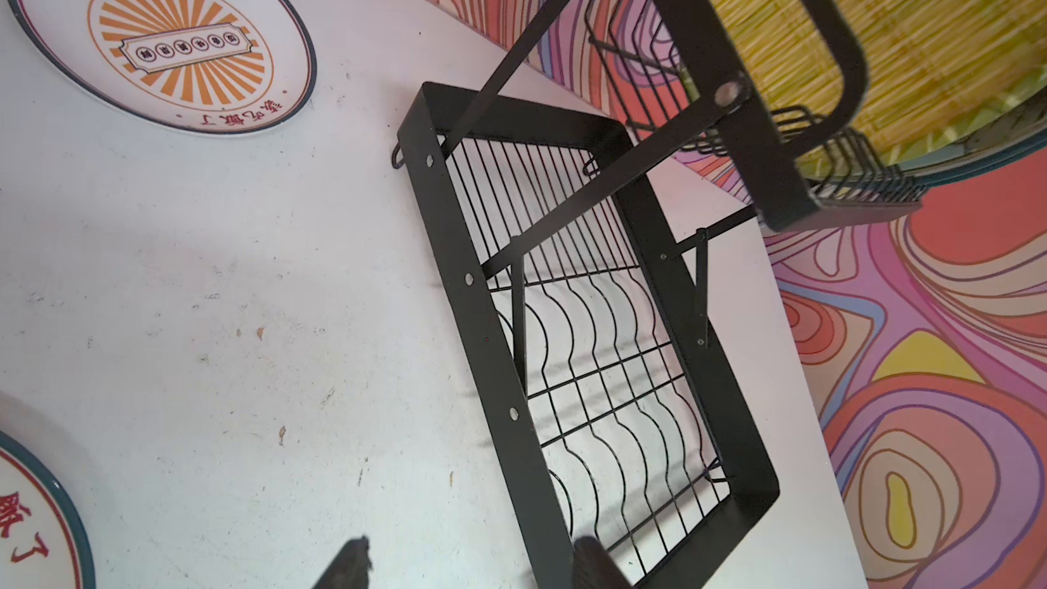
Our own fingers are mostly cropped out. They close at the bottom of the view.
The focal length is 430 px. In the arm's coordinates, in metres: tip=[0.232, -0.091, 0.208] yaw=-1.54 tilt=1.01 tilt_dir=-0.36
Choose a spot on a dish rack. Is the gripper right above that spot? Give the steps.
Dish rack: pixel (488, 343)
Where the gripper would land: (284, 548)
Offset right in the picture ≈ 0.106 m
Offset up in the picture ≈ 0.122 m
Picture right, in the arm's axes = (cos(yaw), sin(yaw)) = (cos(-1.54), sin(-1.54)) = (0.031, -1.000)
Picture up, in the arm's axes = (-sin(yaw), cos(yaw)) = (1.000, 0.031)
Move = offset right × picture right + offset up × picture up = 0.106 × (0.031, -1.000) + 0.122 × (1.000, 0.031) = (0.125, -0.102) m
Goal = tip + move = (0.232, -0.091) + (0.125, -0.102) = (0.357, -0.193) m
Length of the move = √(0.125² + (-0.102)²) = 0.161 m
Lined up (within 0.02 m)? 0.161 ≥ 0.02, so no
